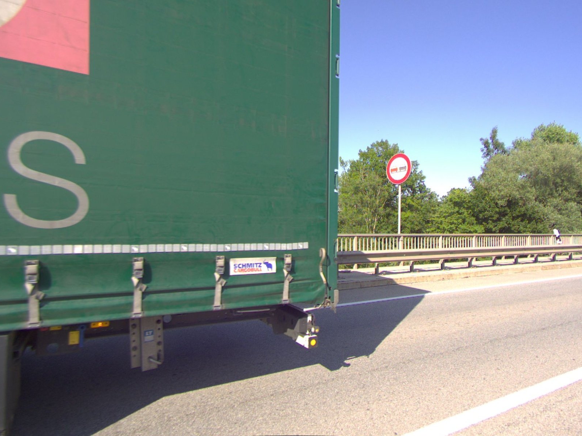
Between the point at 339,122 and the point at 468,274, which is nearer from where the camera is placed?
the point at 339,122

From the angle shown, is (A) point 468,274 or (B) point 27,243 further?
(A) point 468,274

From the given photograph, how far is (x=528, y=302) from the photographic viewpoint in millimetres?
6727

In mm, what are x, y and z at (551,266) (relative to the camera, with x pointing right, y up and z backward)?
(9079, -1641, -12347)

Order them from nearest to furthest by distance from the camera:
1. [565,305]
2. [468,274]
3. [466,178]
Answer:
1. [565,305]
2. [468,274]
3. [466,178]

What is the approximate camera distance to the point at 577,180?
38782mm

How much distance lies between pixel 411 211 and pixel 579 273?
2069 inches

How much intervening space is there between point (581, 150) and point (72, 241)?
4852cm

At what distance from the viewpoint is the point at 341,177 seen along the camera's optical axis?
3.24m

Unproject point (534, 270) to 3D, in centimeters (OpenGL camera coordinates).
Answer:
(783, -162, -1137)

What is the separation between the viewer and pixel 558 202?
37931 mm

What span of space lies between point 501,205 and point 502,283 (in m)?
35.9

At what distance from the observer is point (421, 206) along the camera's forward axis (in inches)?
2489

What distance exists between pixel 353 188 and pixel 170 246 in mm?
1695

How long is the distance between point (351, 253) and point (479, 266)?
30.8 ft

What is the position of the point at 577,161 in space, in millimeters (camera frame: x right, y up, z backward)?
(29061, 5469, -35976)

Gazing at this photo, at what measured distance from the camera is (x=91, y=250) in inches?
87.1

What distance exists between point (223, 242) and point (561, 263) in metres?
14.9

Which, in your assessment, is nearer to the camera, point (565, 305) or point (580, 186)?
point (565, 305)

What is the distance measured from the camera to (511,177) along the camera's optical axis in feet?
126

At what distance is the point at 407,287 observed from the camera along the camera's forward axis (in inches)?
320

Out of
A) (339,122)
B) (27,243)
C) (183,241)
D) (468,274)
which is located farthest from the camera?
(468,274)

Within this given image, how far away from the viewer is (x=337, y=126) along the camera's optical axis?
3.18 meters
